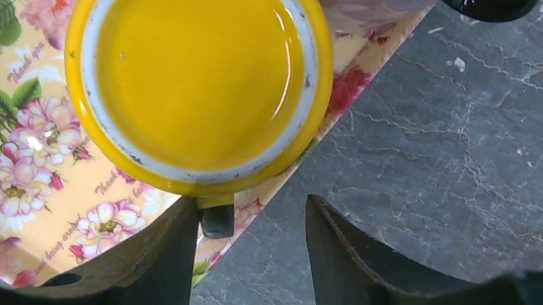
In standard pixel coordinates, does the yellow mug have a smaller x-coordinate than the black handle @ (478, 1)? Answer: Yes
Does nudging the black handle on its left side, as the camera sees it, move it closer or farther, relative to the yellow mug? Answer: Farther
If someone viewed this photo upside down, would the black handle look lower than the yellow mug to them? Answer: Yes
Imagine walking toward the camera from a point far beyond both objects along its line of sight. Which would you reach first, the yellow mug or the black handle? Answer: The black handle
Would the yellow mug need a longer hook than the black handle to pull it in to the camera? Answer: No
